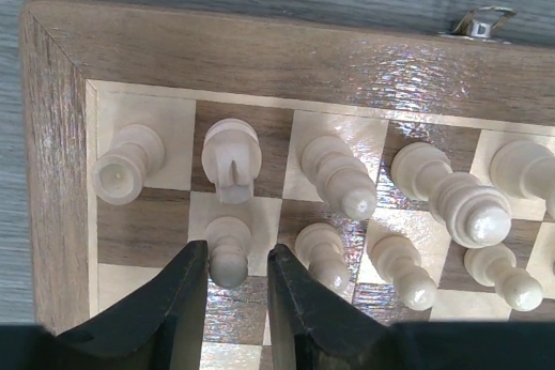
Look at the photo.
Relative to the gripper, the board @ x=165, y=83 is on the left.
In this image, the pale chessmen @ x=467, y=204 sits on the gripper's right.
